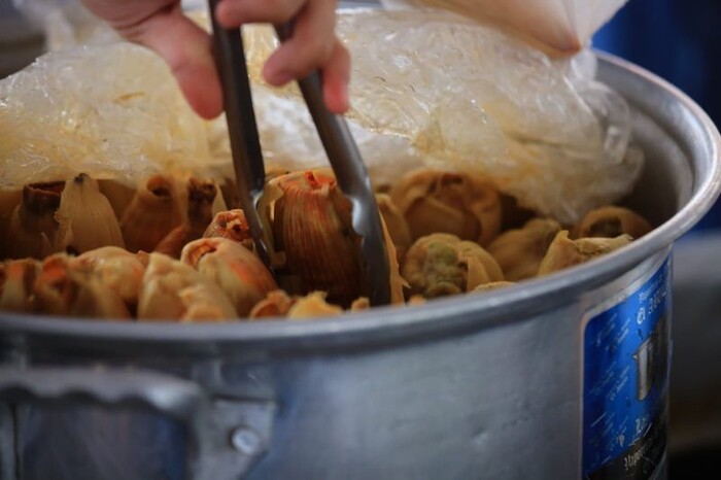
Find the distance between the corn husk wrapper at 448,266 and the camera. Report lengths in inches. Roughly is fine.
39 in
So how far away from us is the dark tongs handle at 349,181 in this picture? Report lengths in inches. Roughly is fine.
36 in
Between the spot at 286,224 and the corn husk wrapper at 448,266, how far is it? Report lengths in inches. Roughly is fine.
5 in
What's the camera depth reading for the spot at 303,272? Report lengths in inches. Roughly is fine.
37 in
